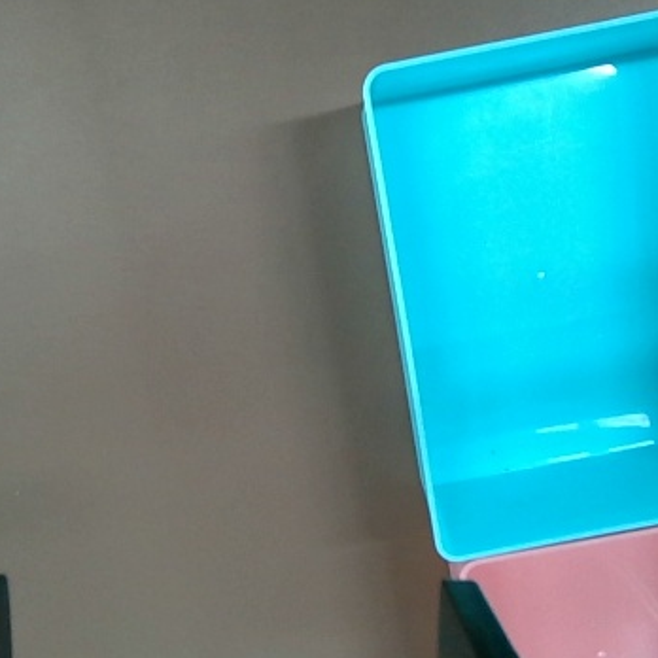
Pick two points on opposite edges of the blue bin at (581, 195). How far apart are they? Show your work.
True size ≈ 32.0 cm
Edge pixels: (562, 30), (642, 527)
Size in the image = √((642 − 562)² + (527 − 30)²) = 503 px
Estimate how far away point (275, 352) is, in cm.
55.9
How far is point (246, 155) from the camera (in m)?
0.532
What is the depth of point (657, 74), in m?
0.521
